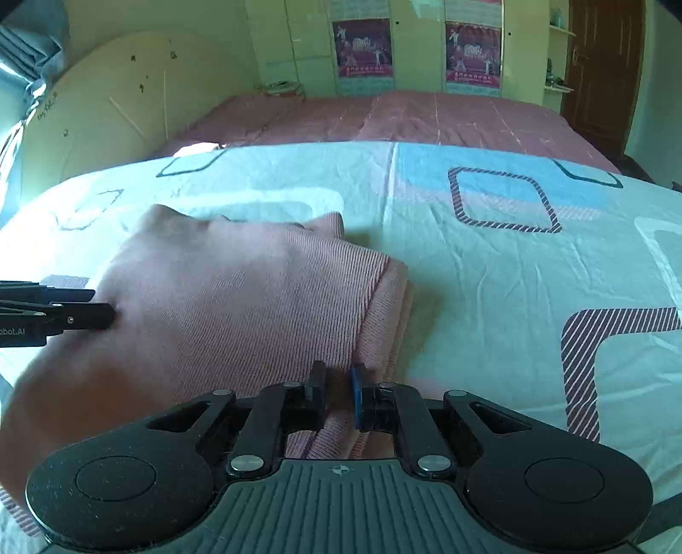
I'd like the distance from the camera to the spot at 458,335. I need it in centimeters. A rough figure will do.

19 centimeters

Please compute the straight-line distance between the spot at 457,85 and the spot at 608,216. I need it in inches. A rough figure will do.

80 inches

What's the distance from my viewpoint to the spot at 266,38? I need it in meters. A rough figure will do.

1.67 meters

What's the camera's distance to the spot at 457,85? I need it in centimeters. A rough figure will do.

170 centimeters

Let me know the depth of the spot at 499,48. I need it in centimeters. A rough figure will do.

141 centimeters

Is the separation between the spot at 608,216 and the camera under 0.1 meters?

no

